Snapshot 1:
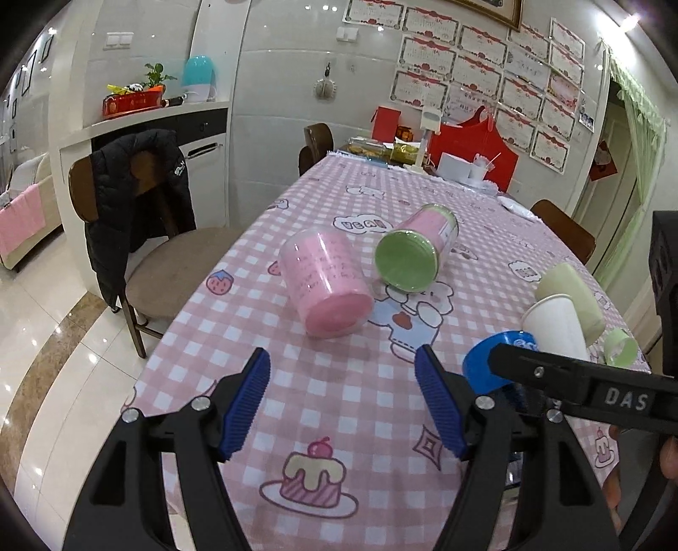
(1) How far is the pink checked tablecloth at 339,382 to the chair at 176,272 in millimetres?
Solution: Close to 711 mm.
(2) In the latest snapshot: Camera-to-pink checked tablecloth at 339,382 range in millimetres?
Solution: Roughly 174 mm from the viewpoint.
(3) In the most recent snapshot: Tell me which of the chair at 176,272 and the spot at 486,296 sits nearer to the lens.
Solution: The spot at 486,296 is closest.
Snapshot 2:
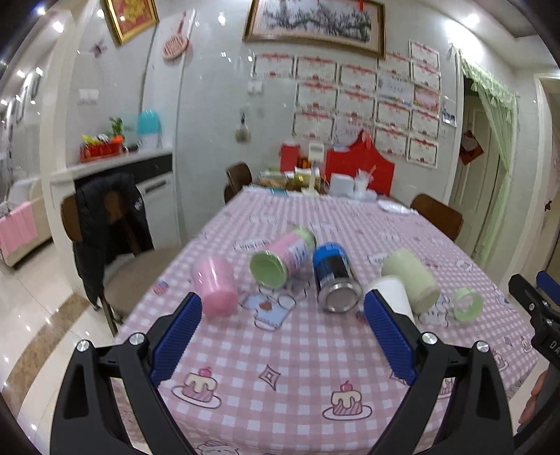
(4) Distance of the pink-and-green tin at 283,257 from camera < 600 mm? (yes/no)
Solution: yes
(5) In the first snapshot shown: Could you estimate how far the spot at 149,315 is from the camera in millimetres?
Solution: 575 mm, roughly.
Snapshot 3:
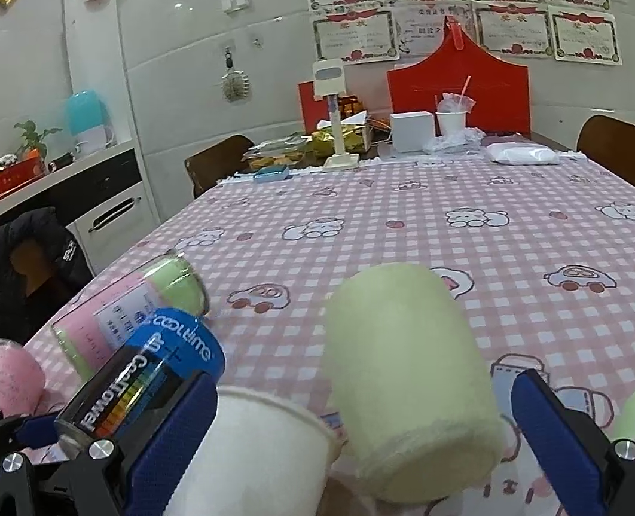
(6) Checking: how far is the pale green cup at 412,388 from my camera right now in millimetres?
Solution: 130 mm.
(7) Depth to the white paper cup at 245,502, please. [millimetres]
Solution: It's about 112 mm away.
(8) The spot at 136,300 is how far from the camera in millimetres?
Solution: Estimated at 263 mm.
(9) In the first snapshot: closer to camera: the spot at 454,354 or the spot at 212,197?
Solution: Pretty sure it's the spot at 454,354.
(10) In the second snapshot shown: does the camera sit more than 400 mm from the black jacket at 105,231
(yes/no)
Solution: yes
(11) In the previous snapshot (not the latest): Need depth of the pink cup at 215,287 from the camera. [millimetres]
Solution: I'd estimate 258 mm.
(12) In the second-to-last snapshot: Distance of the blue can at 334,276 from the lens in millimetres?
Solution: It's about 291 mm away.
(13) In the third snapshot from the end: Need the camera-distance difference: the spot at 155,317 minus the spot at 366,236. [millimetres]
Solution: 223 mm more distance.
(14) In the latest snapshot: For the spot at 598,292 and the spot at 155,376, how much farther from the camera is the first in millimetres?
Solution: It's 68 mm deeper.
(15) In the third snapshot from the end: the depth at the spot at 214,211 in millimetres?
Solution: Roughly 1339 mm.
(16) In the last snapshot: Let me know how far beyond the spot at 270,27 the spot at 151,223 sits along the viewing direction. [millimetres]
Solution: Estimated 417 mm.
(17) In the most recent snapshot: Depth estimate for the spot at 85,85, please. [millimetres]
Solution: Its depth is about 1301 mm.
